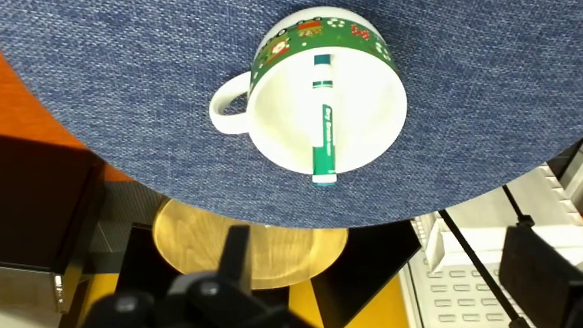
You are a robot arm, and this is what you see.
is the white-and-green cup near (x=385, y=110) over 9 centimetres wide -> Yes
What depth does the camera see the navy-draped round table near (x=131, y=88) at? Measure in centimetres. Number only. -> 42.6
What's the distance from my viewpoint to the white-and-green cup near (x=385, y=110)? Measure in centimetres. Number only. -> 36.0
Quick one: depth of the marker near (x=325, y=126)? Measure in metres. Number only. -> 0.373
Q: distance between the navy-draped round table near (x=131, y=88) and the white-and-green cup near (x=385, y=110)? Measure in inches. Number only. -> 9.1
